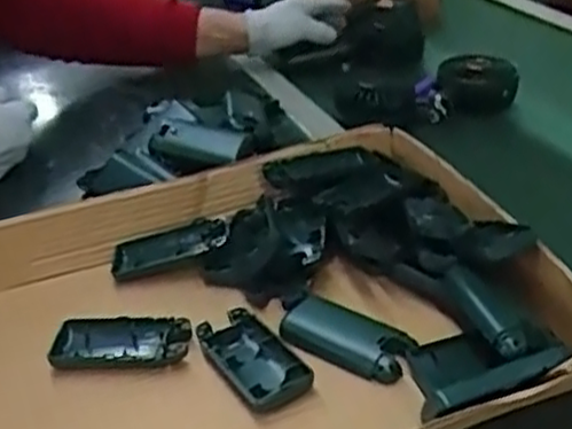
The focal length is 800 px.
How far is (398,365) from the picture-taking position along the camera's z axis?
0.512 meters

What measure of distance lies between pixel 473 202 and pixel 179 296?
0.237 m

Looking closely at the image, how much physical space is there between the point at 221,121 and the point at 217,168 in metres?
0.090

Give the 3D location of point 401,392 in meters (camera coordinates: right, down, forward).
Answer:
(0.074, 0.115, 0.513)

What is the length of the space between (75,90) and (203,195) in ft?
1.390

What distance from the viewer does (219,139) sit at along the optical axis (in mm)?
752

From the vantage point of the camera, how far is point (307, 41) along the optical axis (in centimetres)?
104.8

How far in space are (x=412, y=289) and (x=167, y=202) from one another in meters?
0.213

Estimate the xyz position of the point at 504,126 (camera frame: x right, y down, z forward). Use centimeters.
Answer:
(24.6, -9.9, 89.7)

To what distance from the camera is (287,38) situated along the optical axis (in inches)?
40.55

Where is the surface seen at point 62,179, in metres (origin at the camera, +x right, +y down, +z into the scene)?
(-0.226, -0.035, 0.809)

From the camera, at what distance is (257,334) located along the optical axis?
55.1 cm

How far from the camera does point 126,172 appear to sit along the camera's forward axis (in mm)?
754

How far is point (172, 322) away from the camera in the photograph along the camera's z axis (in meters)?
0.558

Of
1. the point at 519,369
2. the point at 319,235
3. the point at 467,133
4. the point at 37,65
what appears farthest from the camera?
the point at 37,65

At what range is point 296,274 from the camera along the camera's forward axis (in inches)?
23.32

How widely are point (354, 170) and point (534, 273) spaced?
19.2cm

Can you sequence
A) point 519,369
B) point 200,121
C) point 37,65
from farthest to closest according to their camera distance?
point 37,65
point 200,121
point 519,369

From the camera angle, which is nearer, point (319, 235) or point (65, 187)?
point (319, 235)

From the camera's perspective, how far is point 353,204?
1.978 feet

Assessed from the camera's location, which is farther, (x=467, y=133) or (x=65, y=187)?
(x=467, y=133)

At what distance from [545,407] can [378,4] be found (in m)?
0.759
